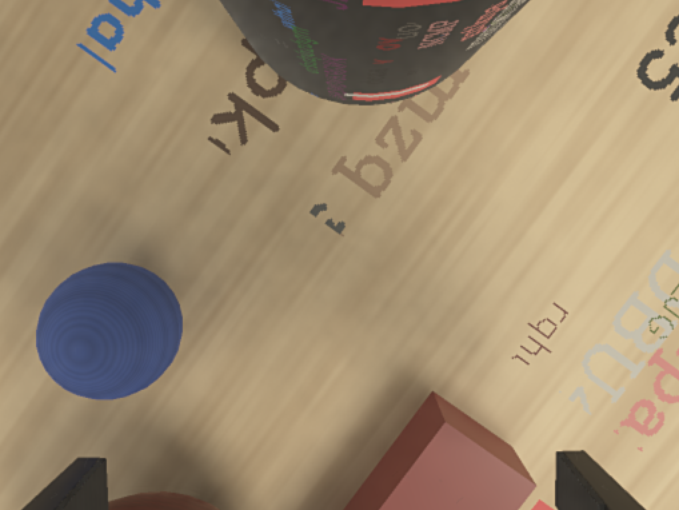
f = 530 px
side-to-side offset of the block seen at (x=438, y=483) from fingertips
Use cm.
2.7 cm right, more or less.
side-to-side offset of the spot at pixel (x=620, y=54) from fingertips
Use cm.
7.9 cm right, more or less.
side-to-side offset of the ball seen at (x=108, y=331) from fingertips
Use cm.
5.0 cm left, more or less.
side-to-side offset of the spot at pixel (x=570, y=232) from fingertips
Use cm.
6.7 cm right, more or less.
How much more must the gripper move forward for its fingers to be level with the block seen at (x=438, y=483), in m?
Approx. 0.015 m.
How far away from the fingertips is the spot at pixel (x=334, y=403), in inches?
I'd put it at 1.4 in.
